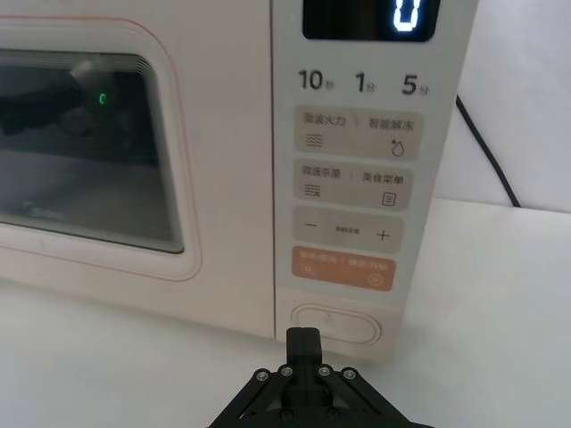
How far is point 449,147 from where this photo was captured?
45.5 cm

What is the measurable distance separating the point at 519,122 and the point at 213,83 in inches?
15.64

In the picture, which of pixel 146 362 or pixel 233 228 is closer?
pixel 233 228

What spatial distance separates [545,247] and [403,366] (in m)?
0.250

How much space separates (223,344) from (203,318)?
2.5 cm

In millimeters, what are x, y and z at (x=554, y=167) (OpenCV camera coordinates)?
(331, -60, 426)

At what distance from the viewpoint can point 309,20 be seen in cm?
14.7

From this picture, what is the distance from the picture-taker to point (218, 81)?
0.563 feet

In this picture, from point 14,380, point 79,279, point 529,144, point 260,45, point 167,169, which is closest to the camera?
point 260,45

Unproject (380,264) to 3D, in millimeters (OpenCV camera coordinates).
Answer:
(54, 27, 199)

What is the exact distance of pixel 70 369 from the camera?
0.815 feet

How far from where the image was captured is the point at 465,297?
316mm

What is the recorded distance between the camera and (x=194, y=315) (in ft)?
0.876

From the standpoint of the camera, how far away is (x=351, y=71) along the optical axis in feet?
0.501

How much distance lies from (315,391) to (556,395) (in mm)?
204

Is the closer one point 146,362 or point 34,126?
point 34,126

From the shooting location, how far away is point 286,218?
0.653 feet

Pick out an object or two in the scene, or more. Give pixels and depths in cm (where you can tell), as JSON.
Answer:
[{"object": "black cable", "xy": [486, 152]}, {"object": "orange-red key", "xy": [344, 266], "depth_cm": 20.5}, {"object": "button", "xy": [336, 324], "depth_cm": 23.1}]
